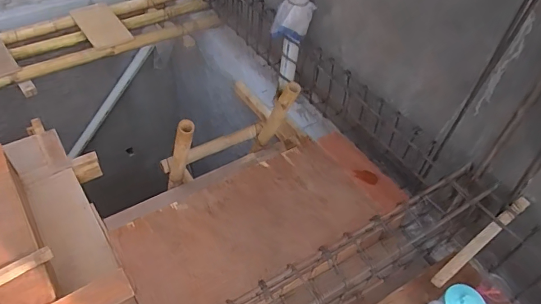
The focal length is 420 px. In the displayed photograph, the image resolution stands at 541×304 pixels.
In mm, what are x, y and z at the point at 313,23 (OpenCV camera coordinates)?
(224, -665, 2173)

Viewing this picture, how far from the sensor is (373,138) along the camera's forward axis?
1870 mm

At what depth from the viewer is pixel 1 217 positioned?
1.566m

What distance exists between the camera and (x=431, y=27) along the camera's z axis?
1551 millimetres

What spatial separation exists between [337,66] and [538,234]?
111.0 cm

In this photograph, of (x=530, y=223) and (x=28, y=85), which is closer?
(x=530, y=223)

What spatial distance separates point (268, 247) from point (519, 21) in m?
1.074

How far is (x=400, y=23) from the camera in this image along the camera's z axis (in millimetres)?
1681

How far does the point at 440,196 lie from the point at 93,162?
62.25 inches

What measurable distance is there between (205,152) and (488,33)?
4.165ft

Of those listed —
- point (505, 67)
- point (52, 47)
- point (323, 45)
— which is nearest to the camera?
point (505, 67)

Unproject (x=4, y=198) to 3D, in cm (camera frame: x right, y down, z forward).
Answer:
(-102.5, 17.9, 162.5)

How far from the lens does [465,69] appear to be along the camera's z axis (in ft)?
4.851

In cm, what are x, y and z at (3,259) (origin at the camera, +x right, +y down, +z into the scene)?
(-90.6, 36.7, 143.0)

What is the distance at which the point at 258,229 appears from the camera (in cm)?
158.3

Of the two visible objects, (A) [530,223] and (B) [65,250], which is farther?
(B) [65,250]

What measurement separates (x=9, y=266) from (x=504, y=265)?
5.526ft

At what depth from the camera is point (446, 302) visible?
129.3 centimetres

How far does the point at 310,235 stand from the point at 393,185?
0.452 m

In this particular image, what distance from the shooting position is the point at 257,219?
160.6cm

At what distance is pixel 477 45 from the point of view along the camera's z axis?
1.401 meters

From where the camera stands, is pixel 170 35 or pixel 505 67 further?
pixel 170 35

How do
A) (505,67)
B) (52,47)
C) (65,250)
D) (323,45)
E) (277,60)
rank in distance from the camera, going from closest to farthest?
(505,67) → (65,250) → (323,45) → (277,60) → (52,47)
